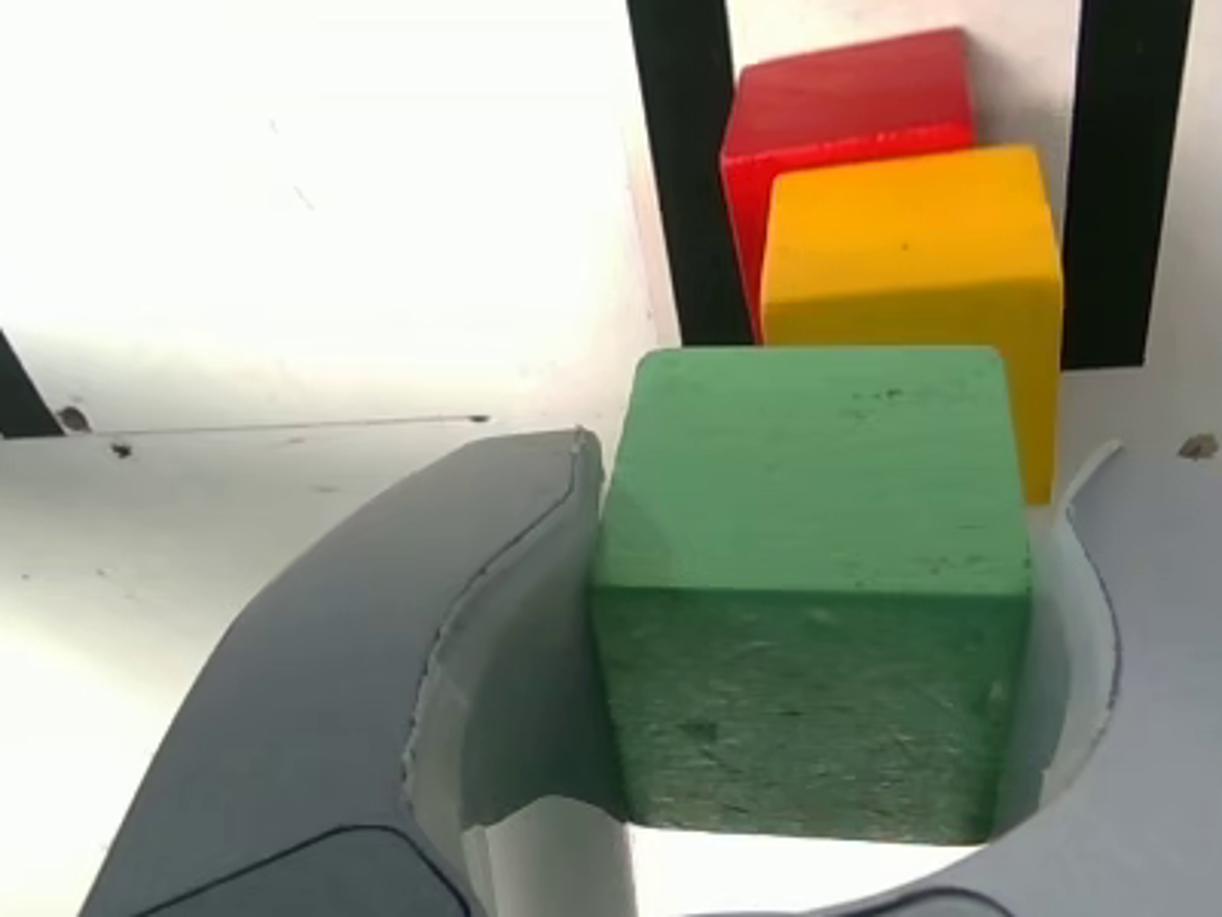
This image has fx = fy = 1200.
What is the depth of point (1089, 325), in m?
0.247
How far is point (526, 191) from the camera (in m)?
0.247
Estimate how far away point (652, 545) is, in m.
0.107
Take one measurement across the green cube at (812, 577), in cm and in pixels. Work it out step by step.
True span ≈ 5.0 cm
Edge pixels: (812, 349), (812, 835)
Apparent span = 835 − 349 = 486 px
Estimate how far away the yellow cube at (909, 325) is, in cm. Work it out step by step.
True span ≈ 4.0 cm
Edge pixels: (762, 325), (1061, 325)
Apparent span = 1061 − 762 = 299 px
Distance from the camera = focal length × true span ÷ apparent span = 1200 × 4.0 ÷ 299 = 16.1 cm
